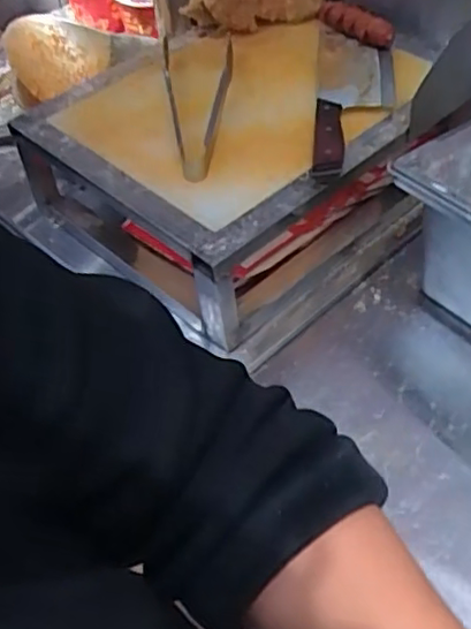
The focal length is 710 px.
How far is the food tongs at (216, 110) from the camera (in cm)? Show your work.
Opposite edges: (230, 35), (188, 180)
Real size ≈ 16.3 cm
Apparent size = √((230 - 188)² + (180 - 35)²) = 151 px
Distance = focal length × real size / apparent size = 710 × 16.3 / 151 = 76.6 cm
